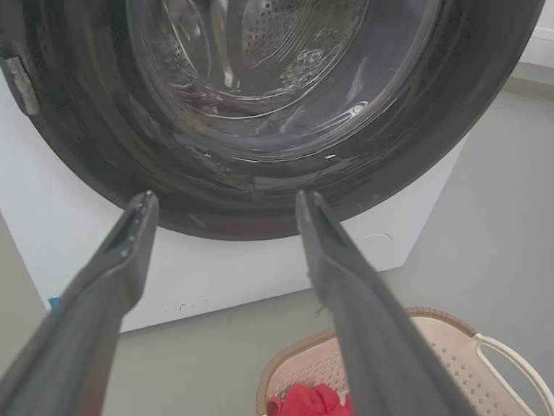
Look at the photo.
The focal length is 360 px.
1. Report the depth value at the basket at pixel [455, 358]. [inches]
20.0 inches
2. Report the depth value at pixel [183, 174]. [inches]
14.4 inches
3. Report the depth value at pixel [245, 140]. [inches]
16.1 inches
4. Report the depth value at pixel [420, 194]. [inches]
23.9 inches
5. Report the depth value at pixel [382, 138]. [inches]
17.4 inches
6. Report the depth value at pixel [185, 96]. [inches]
14.1 inches
